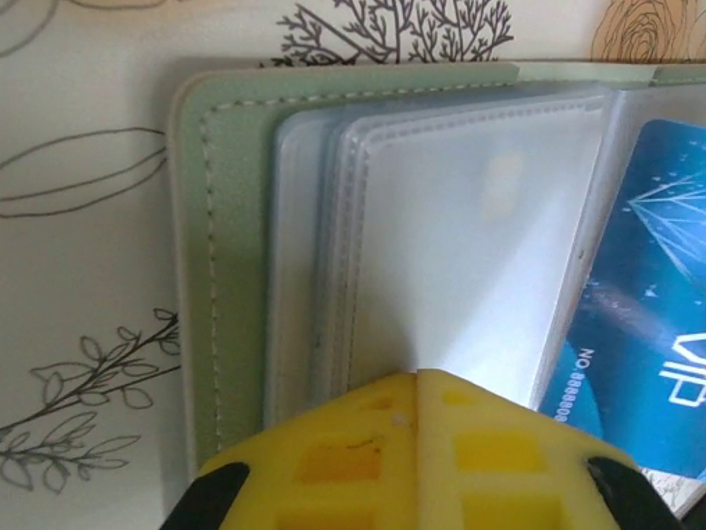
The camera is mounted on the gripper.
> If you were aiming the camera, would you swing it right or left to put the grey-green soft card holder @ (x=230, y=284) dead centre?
left
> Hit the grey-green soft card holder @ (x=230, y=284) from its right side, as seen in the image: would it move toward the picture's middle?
no
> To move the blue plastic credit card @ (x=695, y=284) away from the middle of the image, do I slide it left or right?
right
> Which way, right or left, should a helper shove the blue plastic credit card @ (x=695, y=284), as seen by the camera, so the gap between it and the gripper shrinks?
left
